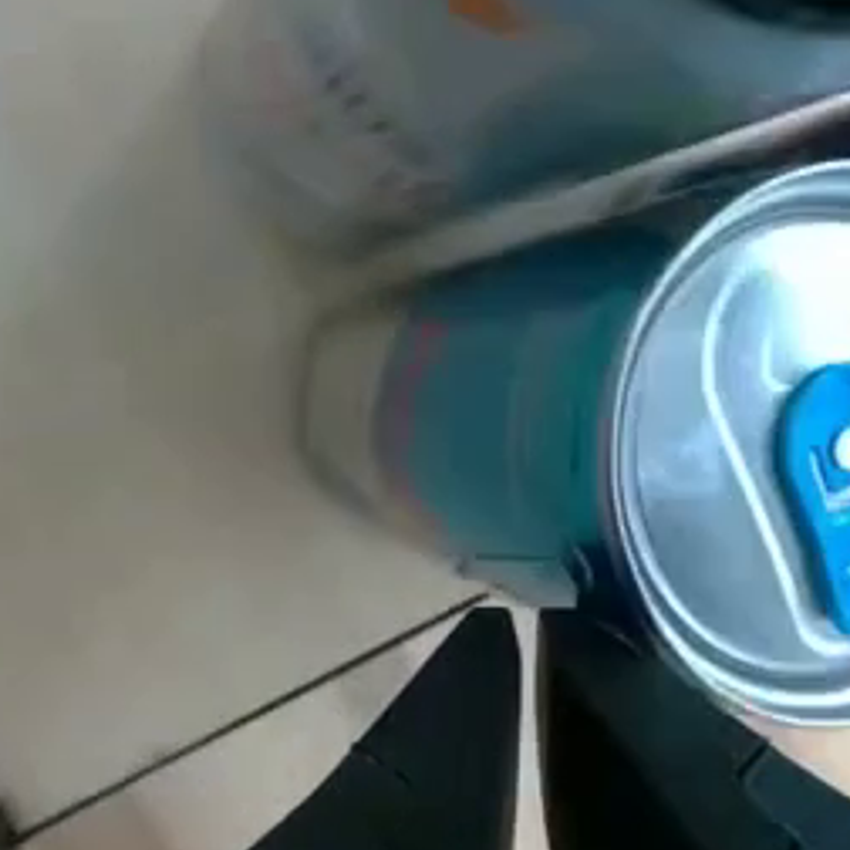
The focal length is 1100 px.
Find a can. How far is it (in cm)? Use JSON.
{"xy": [713, 423], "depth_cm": 9.8}
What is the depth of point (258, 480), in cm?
21.8
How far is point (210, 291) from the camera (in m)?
0.212
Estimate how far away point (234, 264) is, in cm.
21.3
